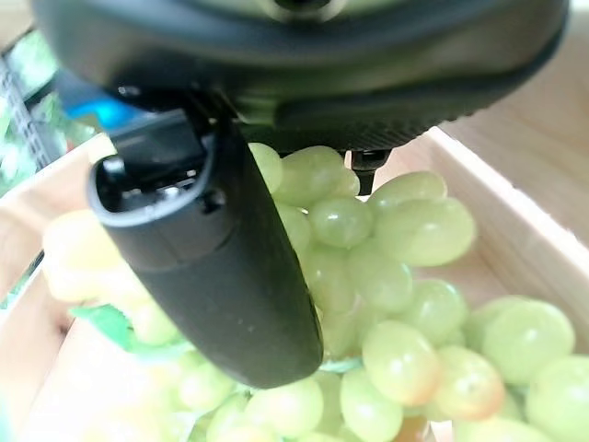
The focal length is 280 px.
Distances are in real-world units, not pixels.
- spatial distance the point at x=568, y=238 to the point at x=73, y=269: 21.0 centimetres.
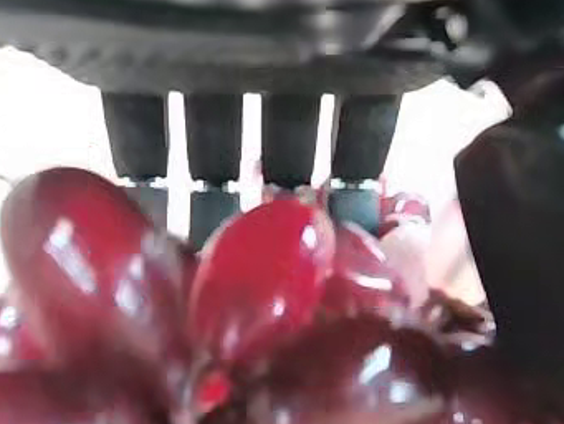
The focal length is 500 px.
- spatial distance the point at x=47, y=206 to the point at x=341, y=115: 6.7 centimetres.
